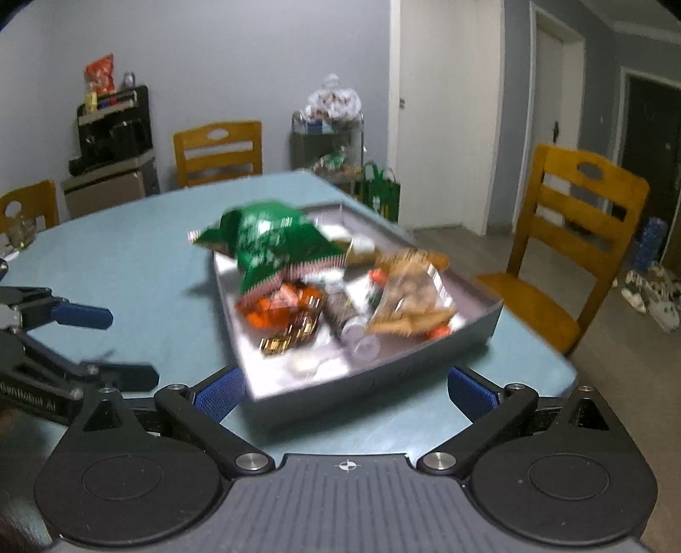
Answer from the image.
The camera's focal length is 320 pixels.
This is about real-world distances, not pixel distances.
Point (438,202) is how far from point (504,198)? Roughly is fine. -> Around 0.7 metres.
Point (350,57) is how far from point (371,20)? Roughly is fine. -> Around 0.3 metres.
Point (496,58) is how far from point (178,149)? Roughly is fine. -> Around 2.2 metres.
